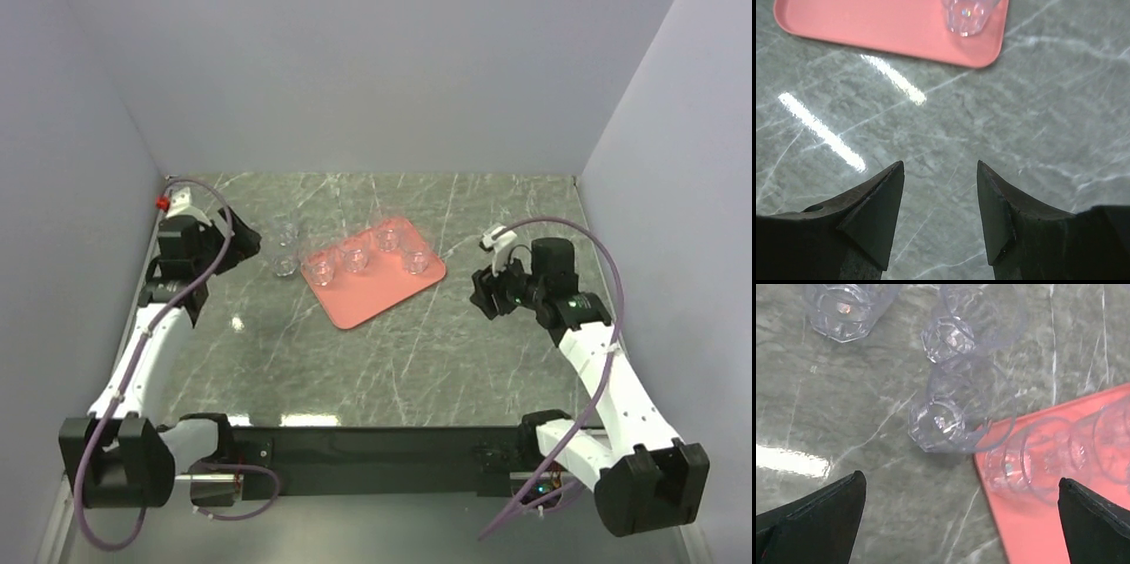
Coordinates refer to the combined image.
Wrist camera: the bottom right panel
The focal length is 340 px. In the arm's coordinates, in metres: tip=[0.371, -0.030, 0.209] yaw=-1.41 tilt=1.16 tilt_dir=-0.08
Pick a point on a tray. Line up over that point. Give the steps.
Tray: at (1062, 563)
Where the gripper would land: (871, 500)
Gap right in the image ≈ 0.227 m
Gap up in the image ≈ -0.066 m
Image right, in the arm's axes = (cos(yaw), sin(yaw)) = (cos(-1.41), sin(-1.41)) = (0.160, -0.987)
Image up, in the arm's axes = (-sin(yaw), cos(yaw)) = (0.987, 0.160)
Move = gap right × image right + gap up × image up = 0.227 × (0.160, -0.987) + (-0.066) × (0.987, 0.160) = (-0.029, -0.235) m
Target = tip + move = (0.371, -0.030) + (-0.029, -0.235) = (0.342, -0.265) m
Distance to move = √((-0.029)² + (-0.235)²) = 0.237 m
Lined up to begin with (within 0.02 m)? 0.237 ≥ 0.02, so no
